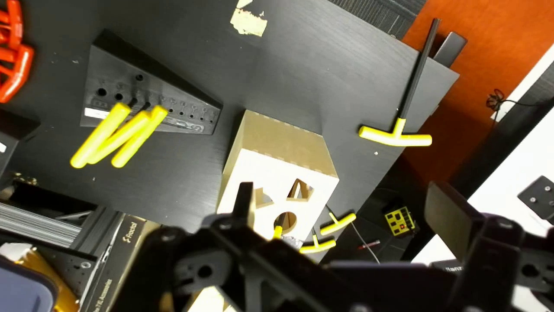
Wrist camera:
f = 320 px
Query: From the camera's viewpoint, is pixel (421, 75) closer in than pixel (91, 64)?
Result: no
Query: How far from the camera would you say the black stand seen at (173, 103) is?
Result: 19.2 in
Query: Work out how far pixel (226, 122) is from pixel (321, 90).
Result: 6.6 in
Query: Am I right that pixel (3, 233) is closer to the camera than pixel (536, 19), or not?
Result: yes
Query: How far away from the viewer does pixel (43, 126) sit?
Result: 20.5 in
